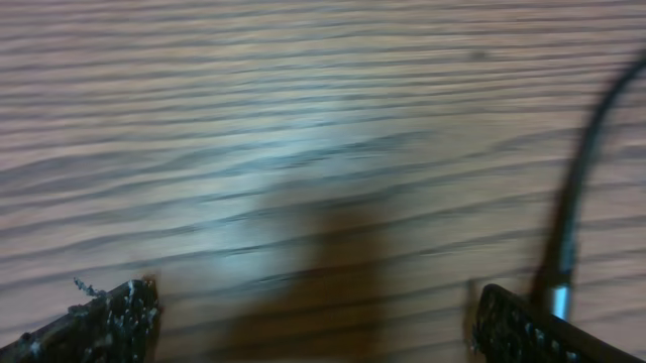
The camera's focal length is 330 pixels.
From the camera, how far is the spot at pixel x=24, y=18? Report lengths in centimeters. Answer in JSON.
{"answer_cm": 10.8}
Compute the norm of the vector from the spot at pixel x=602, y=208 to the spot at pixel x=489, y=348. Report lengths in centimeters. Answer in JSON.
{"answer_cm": 6.5}
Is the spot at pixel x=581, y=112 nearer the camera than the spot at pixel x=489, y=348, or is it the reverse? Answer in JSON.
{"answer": "spot at pixel x=489, y=348"}
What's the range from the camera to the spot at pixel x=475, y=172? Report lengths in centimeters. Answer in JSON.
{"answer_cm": 10.9}
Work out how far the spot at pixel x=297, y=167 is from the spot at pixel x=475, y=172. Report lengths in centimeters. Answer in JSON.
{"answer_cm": 6.0}
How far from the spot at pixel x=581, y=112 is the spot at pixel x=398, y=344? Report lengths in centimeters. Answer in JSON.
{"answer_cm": 10.1}
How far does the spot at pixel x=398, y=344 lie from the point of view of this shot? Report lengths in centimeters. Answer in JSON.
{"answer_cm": 10.2}
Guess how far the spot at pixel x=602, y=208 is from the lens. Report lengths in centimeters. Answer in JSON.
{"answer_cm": 11.0}
